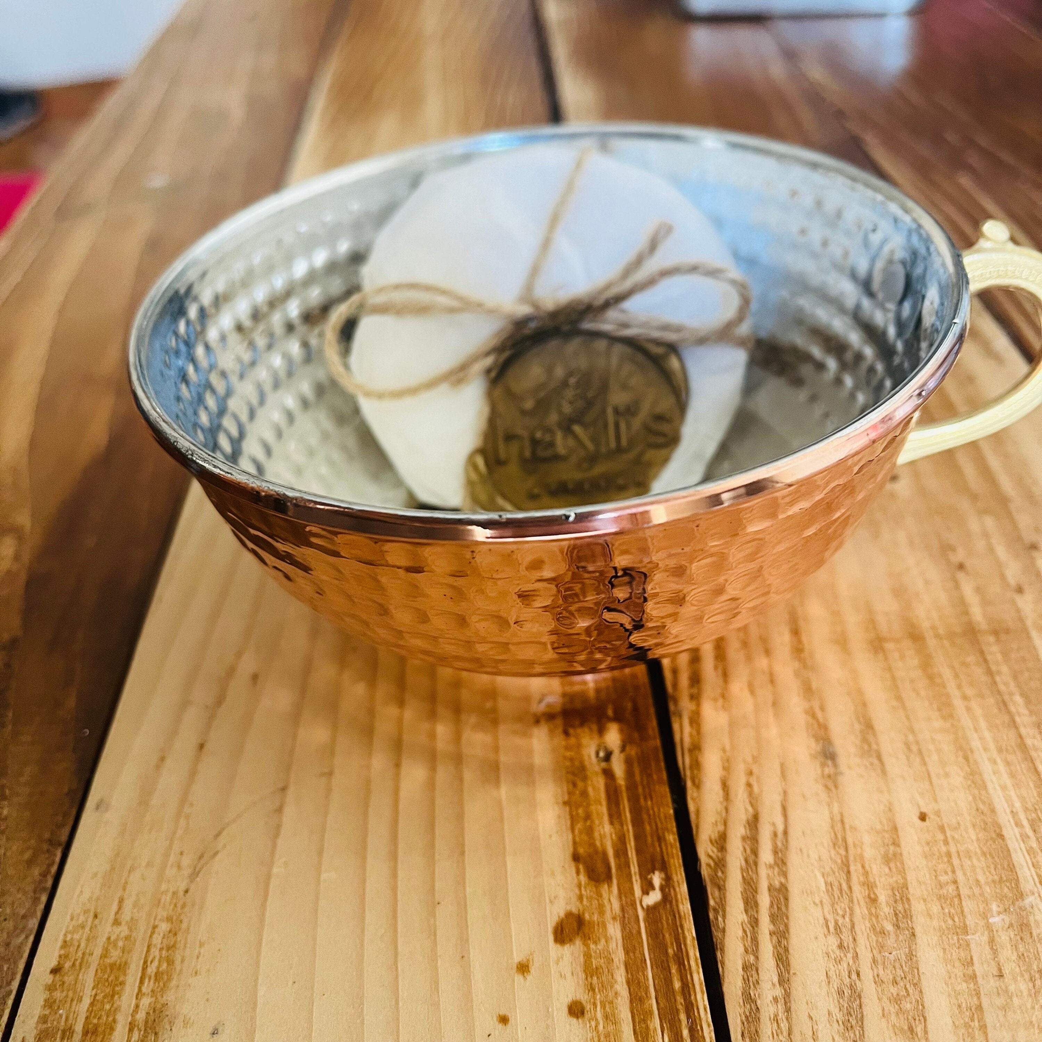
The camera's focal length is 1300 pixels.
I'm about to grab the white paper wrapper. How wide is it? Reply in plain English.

The white paper wrapper: about 76 millimeters.

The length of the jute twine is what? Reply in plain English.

Roughly 83 millimeters.

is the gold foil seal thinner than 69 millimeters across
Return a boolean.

True

